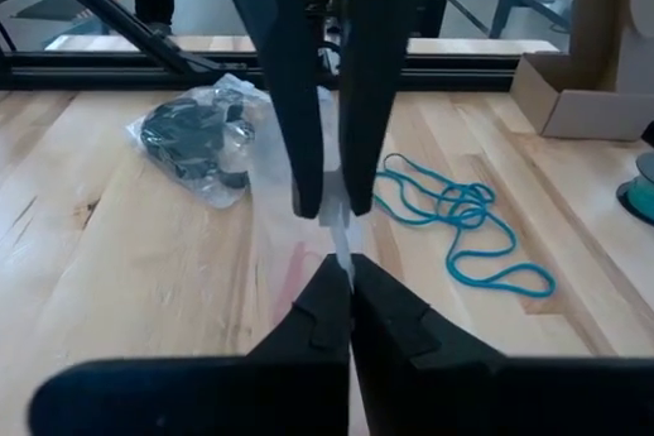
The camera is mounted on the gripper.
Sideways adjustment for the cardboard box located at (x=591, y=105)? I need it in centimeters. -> right by 26.5cm
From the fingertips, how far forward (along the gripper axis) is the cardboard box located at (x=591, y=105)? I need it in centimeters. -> about 31.9cm
